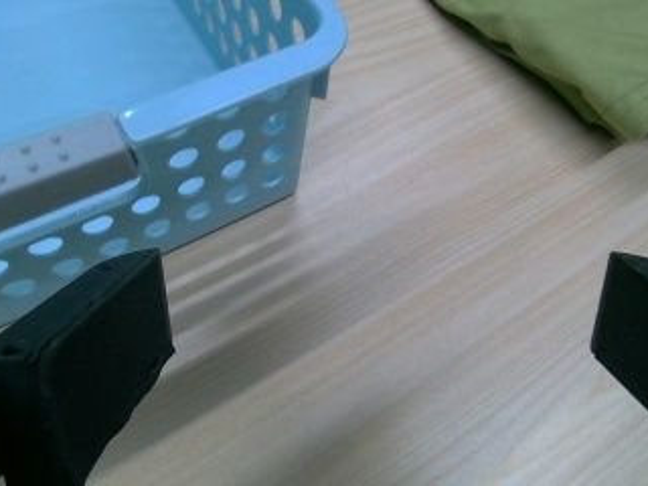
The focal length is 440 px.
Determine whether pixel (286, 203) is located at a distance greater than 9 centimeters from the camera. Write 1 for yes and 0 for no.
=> 1
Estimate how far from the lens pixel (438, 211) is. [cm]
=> Its depth is about 19.5 centimeters.
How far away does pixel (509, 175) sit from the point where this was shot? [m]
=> It's 0.208 meters away.
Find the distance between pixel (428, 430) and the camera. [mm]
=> 154 millimeters or so.
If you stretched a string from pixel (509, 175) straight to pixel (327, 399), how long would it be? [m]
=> Just about 0.135 meters.
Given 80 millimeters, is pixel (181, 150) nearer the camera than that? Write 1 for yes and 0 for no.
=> 0
